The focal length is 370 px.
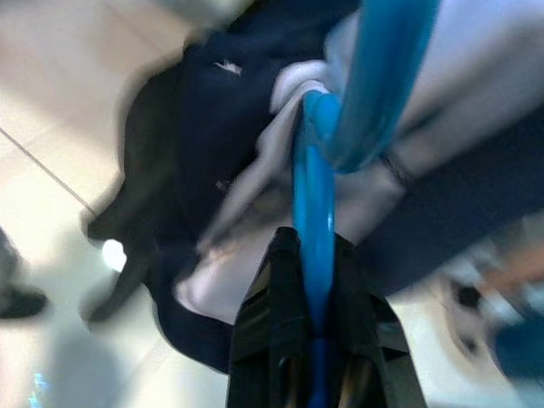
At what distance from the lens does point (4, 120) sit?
841 millimetres

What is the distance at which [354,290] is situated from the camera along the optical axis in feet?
0.242

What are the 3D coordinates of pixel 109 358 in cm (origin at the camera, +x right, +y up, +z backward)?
(-31.8, -30.2, -72.3)

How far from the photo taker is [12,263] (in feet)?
1.676

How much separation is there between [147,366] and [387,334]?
30.91 inches

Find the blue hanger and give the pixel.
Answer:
(316, 208)

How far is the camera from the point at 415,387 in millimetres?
65

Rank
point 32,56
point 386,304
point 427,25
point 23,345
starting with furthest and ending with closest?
1. point 32,56
2. point 23,345
3. point 386,304
4. point 427,25

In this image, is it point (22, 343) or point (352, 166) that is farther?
point (22, 343)

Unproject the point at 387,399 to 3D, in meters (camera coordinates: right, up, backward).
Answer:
(0.021, -0.035, -0.067)

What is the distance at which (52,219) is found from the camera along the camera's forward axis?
79.7 cm

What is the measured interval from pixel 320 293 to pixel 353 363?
0.65 inches

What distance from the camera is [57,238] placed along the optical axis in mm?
784

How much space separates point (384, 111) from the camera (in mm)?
55

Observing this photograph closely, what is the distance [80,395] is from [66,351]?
0.280ft

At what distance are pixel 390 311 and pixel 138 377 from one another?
77.9 centimetres

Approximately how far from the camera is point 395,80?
0.054 meters

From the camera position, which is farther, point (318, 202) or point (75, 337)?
point (75, 337)
